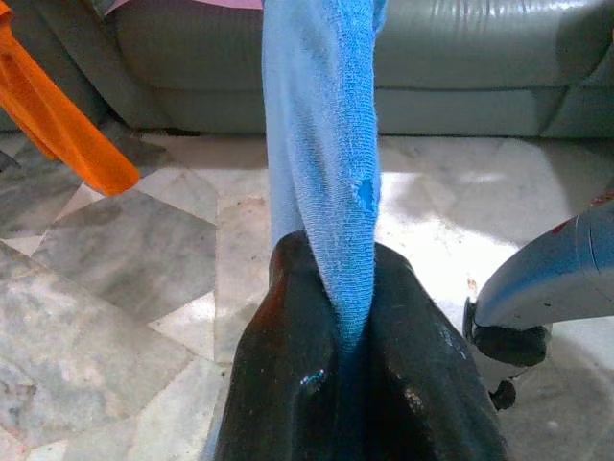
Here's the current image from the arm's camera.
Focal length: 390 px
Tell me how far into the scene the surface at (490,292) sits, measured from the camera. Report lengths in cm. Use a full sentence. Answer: Looking through the camera, the surface at (490,292) is about 45.4 centimeters away.
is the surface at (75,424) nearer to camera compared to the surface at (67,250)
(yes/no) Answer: Yes
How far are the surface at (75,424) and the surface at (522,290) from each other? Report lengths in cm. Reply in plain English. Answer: Straight-line distance, the surface at (75,424) to the surface at (522,290): 83.1 centimeters.
